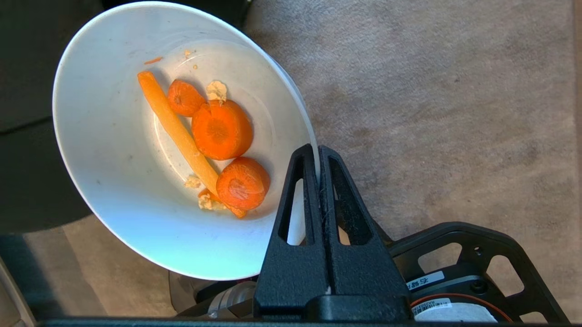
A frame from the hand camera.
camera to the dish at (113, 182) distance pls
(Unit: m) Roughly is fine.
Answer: 0.15 meters
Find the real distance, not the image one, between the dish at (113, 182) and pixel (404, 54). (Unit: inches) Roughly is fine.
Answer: 26 inches
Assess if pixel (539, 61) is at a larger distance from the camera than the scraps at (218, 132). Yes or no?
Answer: yes
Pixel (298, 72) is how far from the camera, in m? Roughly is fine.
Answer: 0.69 meters
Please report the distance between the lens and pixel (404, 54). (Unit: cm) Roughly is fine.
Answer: 64 centimeters
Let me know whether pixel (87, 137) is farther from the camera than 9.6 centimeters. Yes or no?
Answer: yes
